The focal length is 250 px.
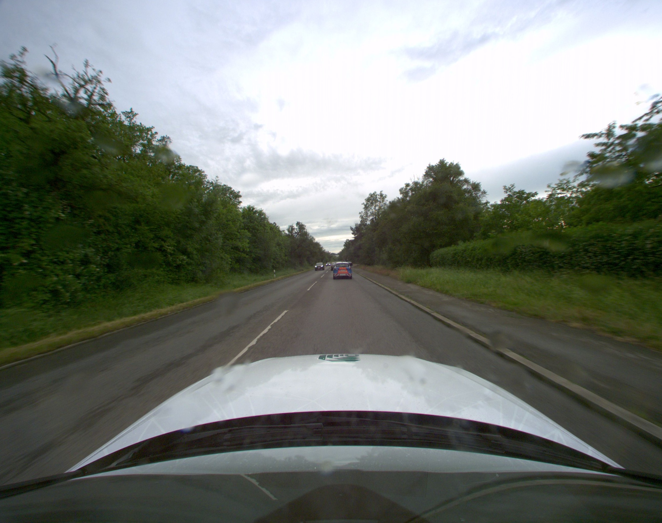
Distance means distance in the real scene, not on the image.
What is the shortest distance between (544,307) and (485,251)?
8.14 metres

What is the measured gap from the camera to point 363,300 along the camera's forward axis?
31.9 ft

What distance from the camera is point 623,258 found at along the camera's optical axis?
23.7 feet

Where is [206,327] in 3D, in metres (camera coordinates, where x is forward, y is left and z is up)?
(6.59, 3.44, -1.76)

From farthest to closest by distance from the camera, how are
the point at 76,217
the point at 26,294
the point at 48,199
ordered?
1. the point at 76,217
2. the point at 48,199
3. the point at 26,294

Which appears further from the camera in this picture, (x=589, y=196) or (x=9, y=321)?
(x=589, y=196)

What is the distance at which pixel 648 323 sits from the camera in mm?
4654

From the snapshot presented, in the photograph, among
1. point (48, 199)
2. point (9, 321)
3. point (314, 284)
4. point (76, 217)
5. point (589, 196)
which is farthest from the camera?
point (314, 284)

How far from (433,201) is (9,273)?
2341 centimetres

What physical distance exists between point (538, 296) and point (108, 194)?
16.4 m

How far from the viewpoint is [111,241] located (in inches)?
460

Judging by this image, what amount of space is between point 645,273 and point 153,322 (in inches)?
568

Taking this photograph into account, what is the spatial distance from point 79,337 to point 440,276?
13904 mm

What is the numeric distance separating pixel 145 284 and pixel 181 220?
525 cm

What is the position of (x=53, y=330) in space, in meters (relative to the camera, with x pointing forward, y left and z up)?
(6.36, 7.24, -1.80)

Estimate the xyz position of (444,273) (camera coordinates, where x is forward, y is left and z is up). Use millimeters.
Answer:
(14607, -6423, -792)

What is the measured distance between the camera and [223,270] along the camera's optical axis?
18890 millimetres

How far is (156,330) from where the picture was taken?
6584mm

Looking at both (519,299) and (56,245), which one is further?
(56,245)

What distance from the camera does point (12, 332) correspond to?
6207 mm

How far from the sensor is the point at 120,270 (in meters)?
11.9

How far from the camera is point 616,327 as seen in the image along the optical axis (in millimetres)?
4381

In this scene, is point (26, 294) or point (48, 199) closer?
point (26, 294)
